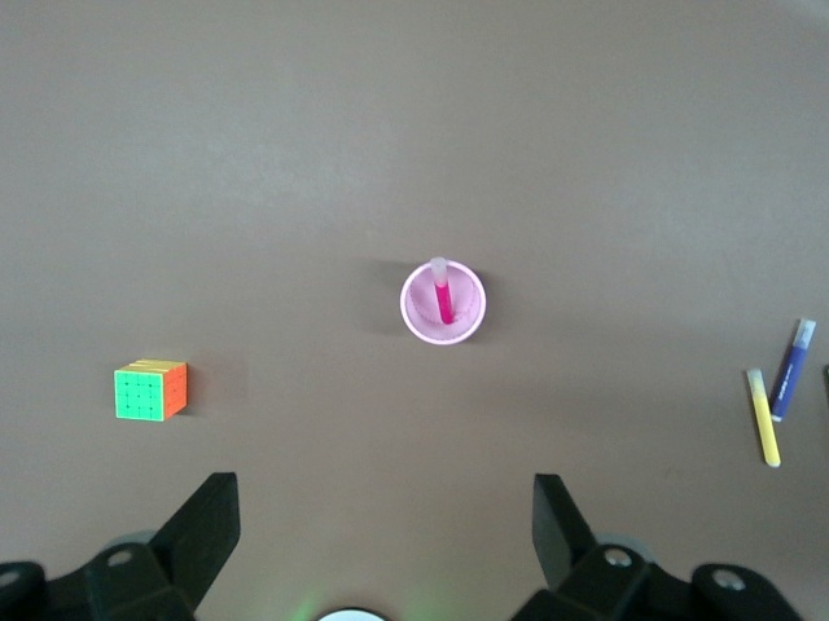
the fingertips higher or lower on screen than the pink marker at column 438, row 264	lower
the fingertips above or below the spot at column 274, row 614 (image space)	above
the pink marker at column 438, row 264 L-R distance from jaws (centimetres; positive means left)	-3.1
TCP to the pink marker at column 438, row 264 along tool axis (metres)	0.377
